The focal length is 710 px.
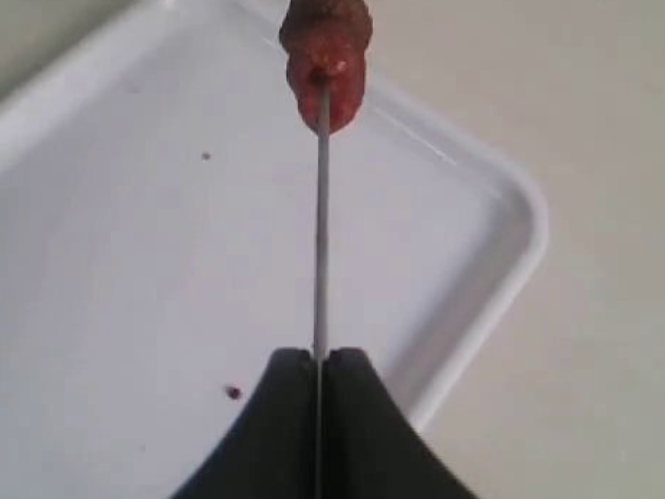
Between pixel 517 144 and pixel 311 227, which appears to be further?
pixel 517 144

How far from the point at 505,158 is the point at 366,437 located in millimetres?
197

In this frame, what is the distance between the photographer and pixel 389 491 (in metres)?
0.08

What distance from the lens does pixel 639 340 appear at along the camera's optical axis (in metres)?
0.25

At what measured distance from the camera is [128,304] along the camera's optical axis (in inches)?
9.40

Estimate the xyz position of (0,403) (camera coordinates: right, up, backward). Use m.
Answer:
(-0.103, -0.048, -0.223)

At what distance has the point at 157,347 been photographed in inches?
9.21

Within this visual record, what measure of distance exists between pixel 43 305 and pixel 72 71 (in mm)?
92

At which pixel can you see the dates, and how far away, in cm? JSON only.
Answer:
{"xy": [324, 29], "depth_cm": 13.5}

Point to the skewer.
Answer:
[318, 232]

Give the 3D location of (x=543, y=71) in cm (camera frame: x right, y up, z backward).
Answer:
(8.8, 7.5, -29.5)

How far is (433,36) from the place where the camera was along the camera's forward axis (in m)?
0.30

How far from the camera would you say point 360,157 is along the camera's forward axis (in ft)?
0.88

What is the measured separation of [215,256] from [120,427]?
63 mm

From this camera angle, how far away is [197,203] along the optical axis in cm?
25.6

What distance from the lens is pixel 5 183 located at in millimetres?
253

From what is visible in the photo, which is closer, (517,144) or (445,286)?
(445,286)

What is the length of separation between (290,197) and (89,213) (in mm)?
72

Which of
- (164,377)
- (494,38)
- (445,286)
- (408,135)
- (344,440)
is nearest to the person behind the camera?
(344,440)
